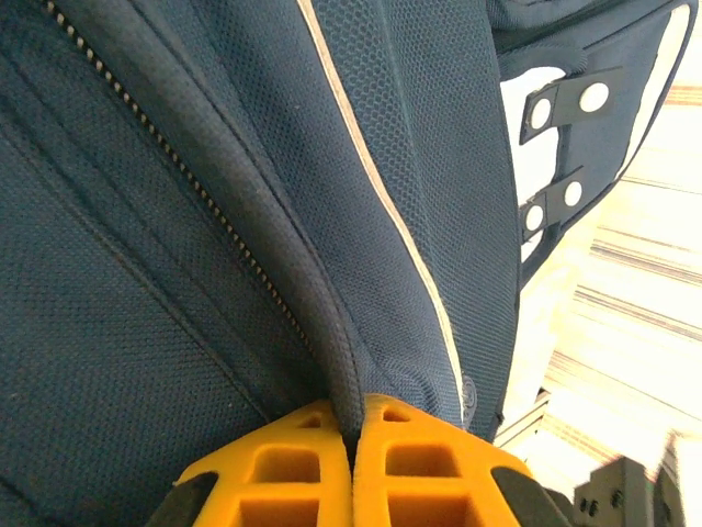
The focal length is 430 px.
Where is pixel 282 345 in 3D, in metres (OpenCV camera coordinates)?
(-0.013, 0.017, 0.084)

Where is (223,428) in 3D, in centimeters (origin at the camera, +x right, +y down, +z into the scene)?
(-2.4, 3.2, 8.1)

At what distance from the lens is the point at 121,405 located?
7.2 cm

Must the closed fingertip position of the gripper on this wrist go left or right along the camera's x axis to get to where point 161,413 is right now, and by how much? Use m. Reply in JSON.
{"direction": "left", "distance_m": 0.033}

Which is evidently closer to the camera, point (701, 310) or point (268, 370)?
point (268, 370)

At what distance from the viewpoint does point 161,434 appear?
0.075 meters

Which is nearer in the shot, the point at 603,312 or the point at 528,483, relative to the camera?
the point at 528,483

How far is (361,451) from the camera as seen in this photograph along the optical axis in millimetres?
68

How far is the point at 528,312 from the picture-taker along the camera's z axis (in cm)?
50.6

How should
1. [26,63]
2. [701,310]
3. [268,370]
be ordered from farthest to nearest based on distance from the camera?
[701,310]
[268,370]
[26,63]

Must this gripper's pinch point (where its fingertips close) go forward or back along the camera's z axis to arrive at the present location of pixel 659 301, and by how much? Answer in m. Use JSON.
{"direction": "forward", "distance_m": 0.492}

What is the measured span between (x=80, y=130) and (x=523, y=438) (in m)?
0.767

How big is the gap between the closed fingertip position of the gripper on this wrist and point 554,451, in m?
0.764

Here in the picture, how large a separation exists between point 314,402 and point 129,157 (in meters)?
0.058

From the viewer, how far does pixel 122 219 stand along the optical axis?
6.8 cm

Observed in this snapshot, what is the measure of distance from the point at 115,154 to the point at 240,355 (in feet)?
0.136

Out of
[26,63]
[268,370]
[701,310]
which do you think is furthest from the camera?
[701,310]

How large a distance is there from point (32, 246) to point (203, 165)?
0.089 ft

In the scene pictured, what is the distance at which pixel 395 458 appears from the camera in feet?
0.236

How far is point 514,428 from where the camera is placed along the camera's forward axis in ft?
2.078

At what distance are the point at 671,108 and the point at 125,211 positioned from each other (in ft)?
2.334

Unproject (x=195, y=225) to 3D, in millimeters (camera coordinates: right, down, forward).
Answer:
(-26, -6, 73)

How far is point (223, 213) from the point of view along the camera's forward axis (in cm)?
7.3

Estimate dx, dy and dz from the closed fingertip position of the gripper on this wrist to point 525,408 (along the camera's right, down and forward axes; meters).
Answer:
(0.268, 0.188, 0.543)

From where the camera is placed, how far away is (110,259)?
0.222ft

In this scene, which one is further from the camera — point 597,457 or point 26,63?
point 597,457

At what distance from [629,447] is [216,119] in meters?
0.775
